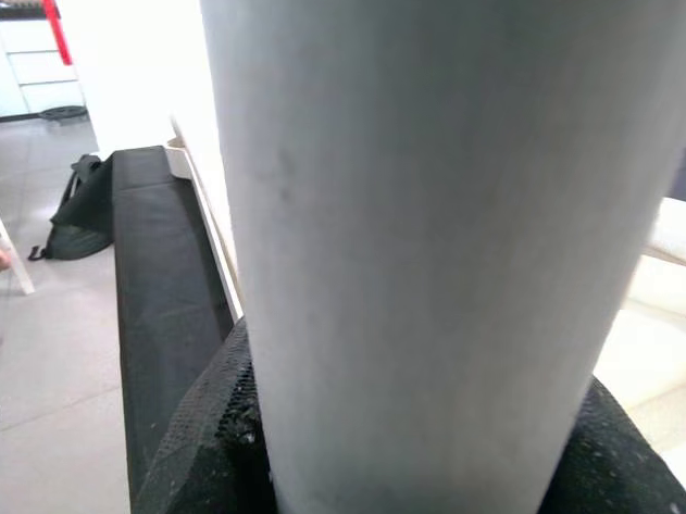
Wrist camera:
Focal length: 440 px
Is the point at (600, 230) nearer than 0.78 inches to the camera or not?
No.
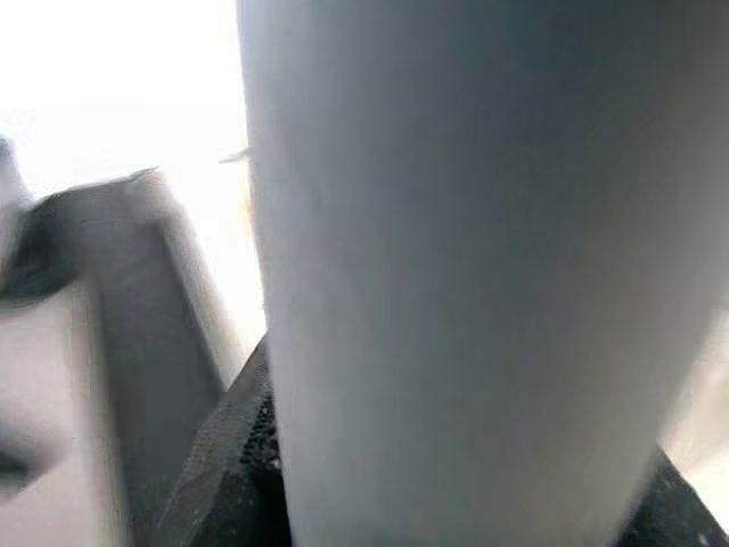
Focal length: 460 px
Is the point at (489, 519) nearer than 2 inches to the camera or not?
No.
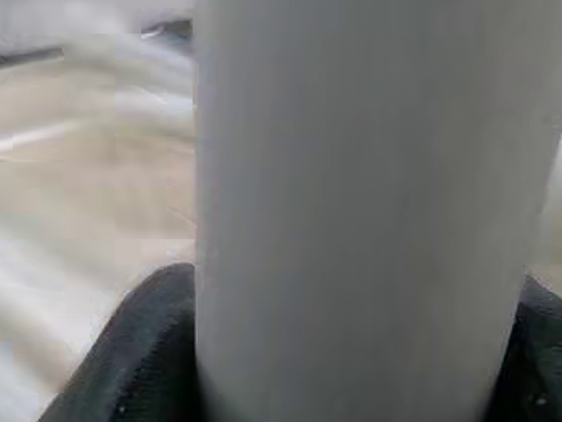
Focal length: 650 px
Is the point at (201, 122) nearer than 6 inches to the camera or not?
Yes.
